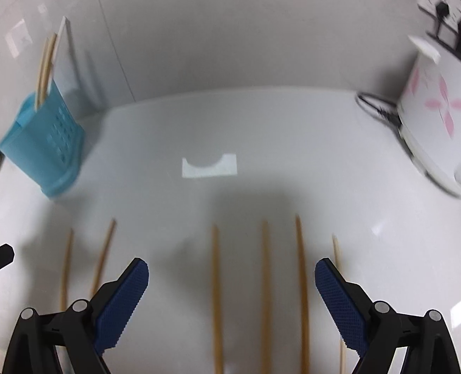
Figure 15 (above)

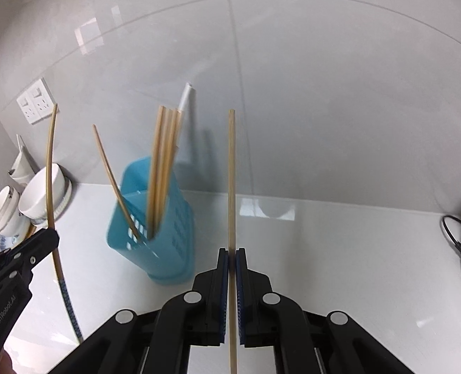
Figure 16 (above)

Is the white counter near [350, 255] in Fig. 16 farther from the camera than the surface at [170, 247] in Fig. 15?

Yep

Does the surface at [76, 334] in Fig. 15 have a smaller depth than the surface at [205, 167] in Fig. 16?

Yep

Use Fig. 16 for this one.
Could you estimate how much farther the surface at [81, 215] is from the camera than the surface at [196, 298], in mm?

Roughly 376 millimetres

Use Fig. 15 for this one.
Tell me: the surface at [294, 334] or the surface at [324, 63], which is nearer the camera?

The surface at [294, 334]

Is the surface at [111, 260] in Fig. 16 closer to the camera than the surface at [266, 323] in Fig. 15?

Nope

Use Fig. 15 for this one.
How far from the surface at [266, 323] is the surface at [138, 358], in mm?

Roughly 136 millimetres

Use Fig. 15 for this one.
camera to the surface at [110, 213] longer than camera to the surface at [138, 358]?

Yep

